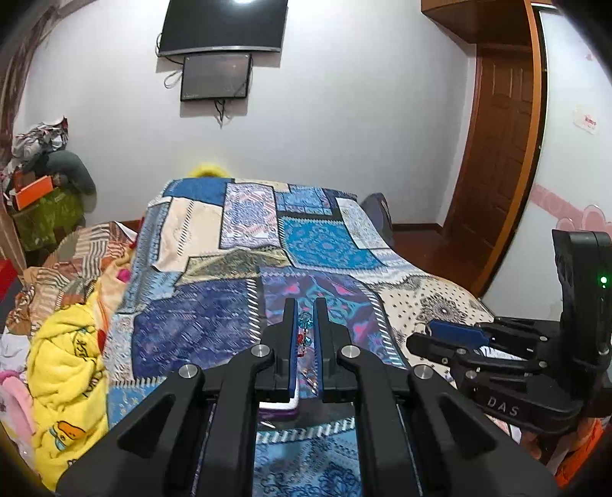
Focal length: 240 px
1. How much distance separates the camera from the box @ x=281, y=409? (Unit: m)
approx. 0.195 metres
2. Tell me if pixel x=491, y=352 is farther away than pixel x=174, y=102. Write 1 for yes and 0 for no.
0
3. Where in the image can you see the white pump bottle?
No white pump bottle in view, so I can't say.
